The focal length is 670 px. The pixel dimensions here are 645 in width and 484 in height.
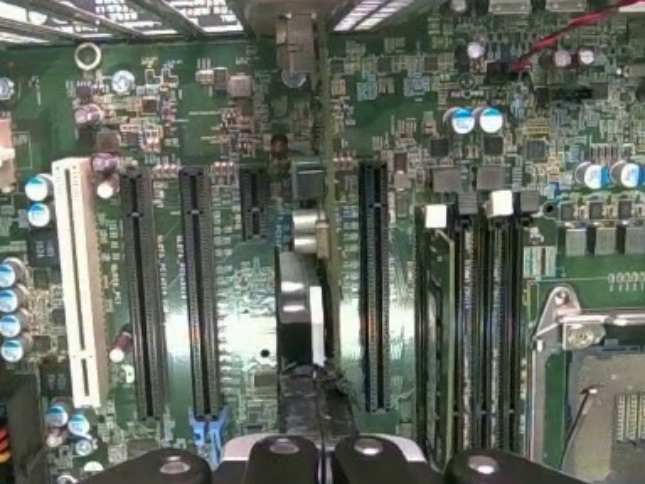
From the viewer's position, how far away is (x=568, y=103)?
0.23 m

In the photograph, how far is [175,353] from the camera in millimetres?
240

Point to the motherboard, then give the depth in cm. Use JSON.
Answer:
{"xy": [416, 215], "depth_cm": 23.5}

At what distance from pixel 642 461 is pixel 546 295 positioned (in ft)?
0.24

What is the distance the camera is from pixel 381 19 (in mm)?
178

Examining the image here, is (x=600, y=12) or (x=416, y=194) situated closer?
(x=600, y=12)

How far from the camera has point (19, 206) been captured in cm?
22.5

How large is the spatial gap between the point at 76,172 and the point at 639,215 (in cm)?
19.4

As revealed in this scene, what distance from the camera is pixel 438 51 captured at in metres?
0.22

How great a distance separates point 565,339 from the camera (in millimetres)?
244

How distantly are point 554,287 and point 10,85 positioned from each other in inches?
7.98

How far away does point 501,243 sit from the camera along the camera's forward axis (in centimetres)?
23.8

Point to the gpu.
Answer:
[307,299]

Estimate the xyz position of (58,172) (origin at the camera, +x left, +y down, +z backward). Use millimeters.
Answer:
(87, -23, -211)

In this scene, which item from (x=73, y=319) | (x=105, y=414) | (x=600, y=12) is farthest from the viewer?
(x=105, y=414)

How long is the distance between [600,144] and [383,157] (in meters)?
0.08

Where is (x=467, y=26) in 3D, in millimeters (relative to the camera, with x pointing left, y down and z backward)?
(-49, -73, -221)

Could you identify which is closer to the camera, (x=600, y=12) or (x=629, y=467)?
(x=600, y=12)

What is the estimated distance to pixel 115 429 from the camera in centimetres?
24.5
